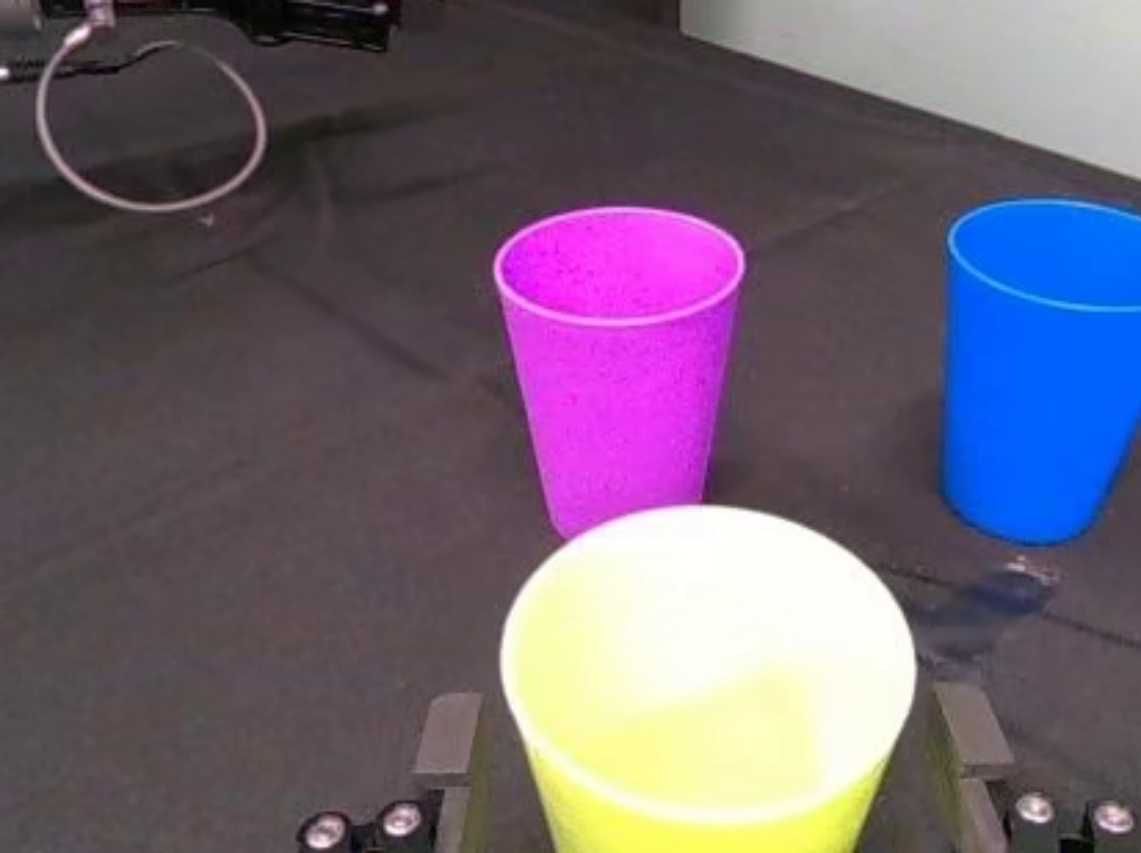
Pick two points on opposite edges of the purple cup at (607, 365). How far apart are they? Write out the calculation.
Actual span ≈ 5.4 cm
Endpoints: (521, 385), (732, 337)
Apparent span = √((732 − 521)² + (385 − 337)²) = 216 px
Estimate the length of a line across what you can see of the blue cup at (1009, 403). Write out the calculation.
Actual span ≈ 9.5 cm
Endpoints: (958, 512), (1102, 208)
Apparent span = √((1102 − 958)² + (512 − 208)²) = 336 px
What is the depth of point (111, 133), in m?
0.579
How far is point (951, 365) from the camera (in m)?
0.298
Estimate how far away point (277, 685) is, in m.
0.268
